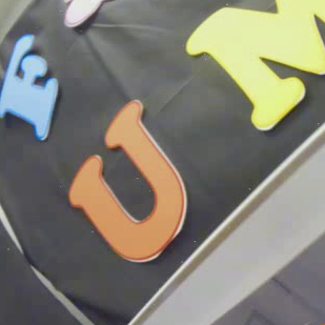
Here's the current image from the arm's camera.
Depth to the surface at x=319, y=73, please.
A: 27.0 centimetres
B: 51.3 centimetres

B

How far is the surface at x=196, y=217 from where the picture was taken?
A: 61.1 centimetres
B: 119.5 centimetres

A

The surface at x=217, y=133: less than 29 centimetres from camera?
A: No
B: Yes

A

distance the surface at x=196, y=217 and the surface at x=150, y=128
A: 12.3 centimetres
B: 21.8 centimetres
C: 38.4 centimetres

B

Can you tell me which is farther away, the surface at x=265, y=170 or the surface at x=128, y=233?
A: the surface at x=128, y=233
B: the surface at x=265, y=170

A

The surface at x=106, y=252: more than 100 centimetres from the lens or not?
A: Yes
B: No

B

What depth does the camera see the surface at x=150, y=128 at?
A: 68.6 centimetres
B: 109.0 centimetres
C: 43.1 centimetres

A

